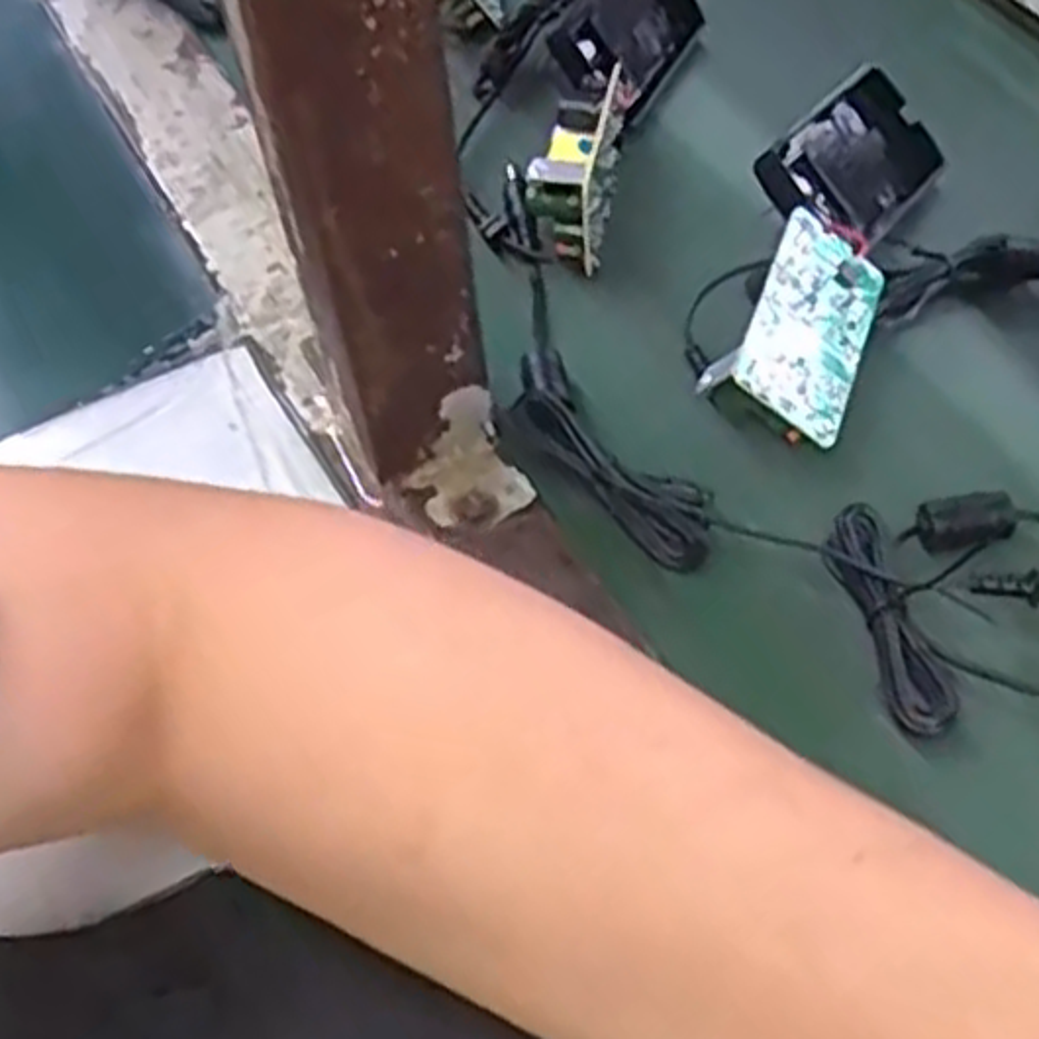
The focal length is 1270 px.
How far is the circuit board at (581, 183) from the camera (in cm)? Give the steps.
Edges: (617, 62), (582, 274)
Actual size ≈ 7.6 cm
Apparent size = √((617 − 582)² + (274 − 62)²) = 215 px
Depth = focal length × actual size / apparent size = 1270 × 7.6 / 215 = 44.9 cm
